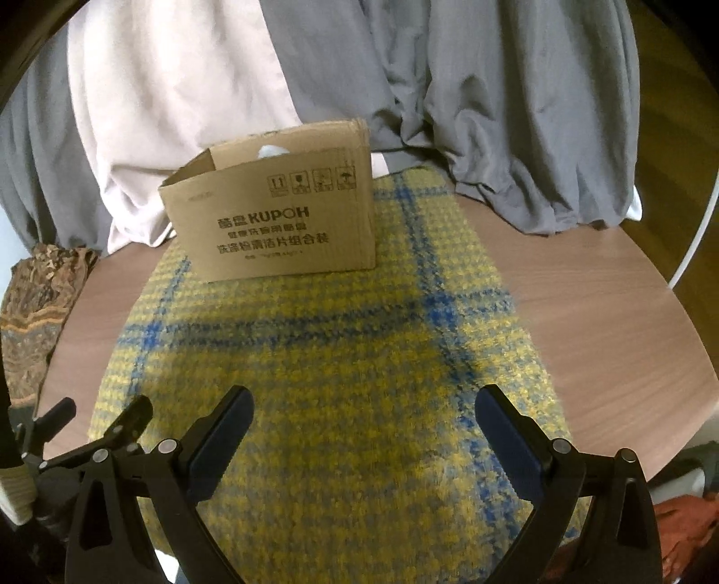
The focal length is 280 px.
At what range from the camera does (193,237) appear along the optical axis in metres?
0.274

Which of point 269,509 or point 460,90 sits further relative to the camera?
point 460,90

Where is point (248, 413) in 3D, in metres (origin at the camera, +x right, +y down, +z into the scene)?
(-0.047, 0.043, 0.101)

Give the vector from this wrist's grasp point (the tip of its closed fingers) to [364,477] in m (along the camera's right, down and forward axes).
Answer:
(0.000, 0.089, 0.050)

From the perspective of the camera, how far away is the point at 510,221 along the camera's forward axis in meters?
0.388

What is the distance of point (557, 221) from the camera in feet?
1.102

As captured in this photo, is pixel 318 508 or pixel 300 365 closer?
pixel 318 508

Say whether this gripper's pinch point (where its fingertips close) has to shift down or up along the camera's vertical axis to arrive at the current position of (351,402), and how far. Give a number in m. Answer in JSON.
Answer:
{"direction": "down", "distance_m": 0.041}

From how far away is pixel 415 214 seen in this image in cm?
40.7

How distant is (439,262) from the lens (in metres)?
0.329

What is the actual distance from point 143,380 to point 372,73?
0.534m

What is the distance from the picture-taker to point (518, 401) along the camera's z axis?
20.5cm

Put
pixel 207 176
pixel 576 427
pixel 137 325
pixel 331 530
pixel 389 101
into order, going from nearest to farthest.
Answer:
1. pixel 331 530
2. pixel 576 427
3. pixel 207 176
4. pixel 137 325
5. pixel 389 101

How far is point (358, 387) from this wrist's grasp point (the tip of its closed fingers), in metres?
0.106

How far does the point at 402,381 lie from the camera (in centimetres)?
23.1

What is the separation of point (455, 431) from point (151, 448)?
285 mm

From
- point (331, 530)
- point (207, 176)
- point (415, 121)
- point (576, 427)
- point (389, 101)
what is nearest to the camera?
point (331, 530)

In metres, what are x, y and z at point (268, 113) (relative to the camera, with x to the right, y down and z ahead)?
(-0.179, -0.365, 0.403)

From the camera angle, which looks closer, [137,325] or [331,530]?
[331,530]

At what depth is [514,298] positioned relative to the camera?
28.9 cm

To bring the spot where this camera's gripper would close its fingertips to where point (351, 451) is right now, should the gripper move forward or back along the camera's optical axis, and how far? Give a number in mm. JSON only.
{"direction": "forward", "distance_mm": 65}

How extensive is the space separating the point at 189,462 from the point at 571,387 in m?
0.298

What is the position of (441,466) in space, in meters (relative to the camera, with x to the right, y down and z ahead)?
(0.058, 0.119, 0.180)

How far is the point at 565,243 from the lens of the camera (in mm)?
358

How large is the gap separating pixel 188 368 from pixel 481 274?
13.79 inches

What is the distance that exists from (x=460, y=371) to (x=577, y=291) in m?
0.222

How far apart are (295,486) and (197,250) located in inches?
11.00
